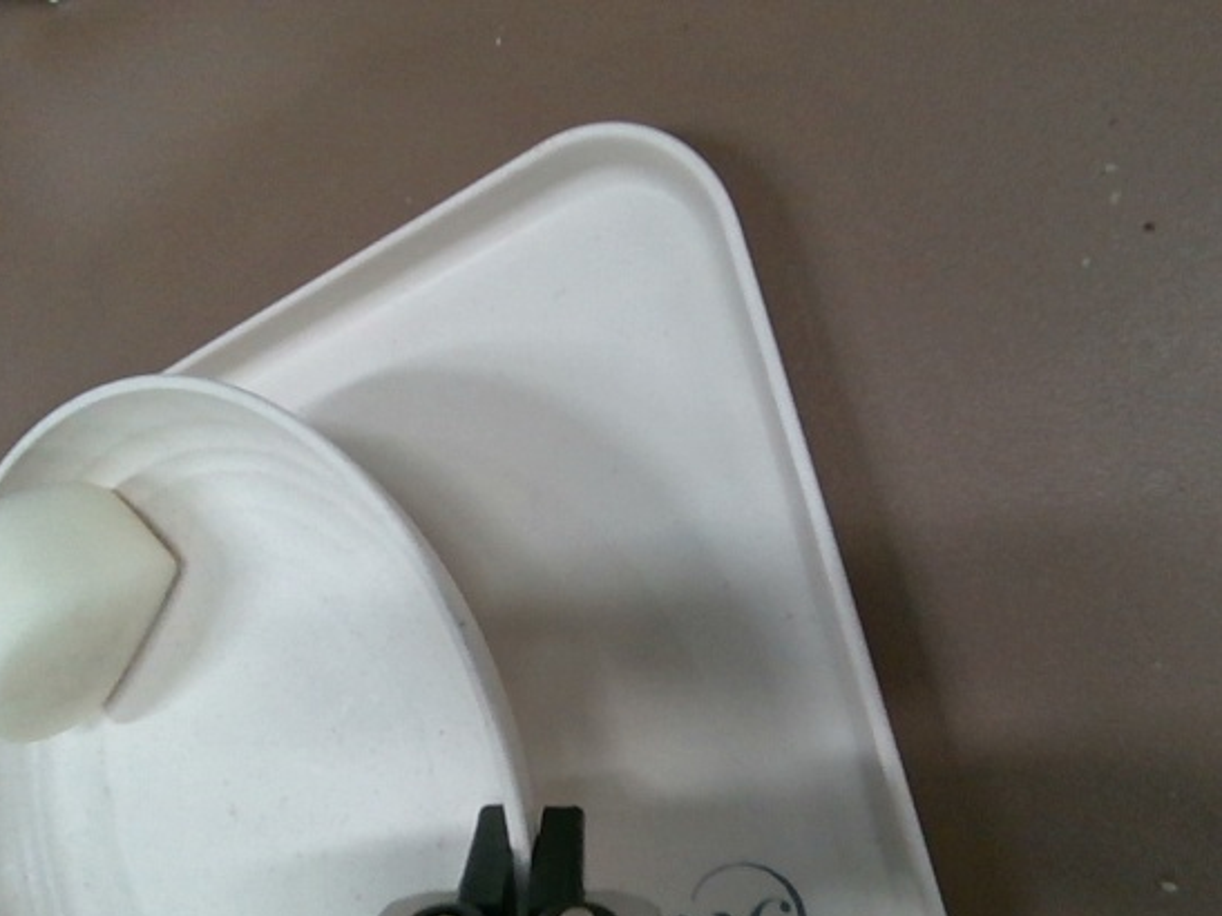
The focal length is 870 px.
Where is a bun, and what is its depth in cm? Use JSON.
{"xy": [34, 606], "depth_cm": 19.6}
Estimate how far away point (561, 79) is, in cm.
19.9
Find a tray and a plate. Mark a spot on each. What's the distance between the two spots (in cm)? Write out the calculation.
Tray: at (626, 423), depth ≈ 19.0 cm
Plate: at (251, 872), depth ≈ 21.6 cm
Difference across the image ≈ 14.4 cm
Depth difference = 21.6 - 19.0 = 2.6 cm
Straight-line distance = sqrt(difference across the image^2 + depth difference^2) = sqrt(14.4^2 + 2.6^2) = 14.6 cm
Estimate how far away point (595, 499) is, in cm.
19.5
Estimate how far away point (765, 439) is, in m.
0.18
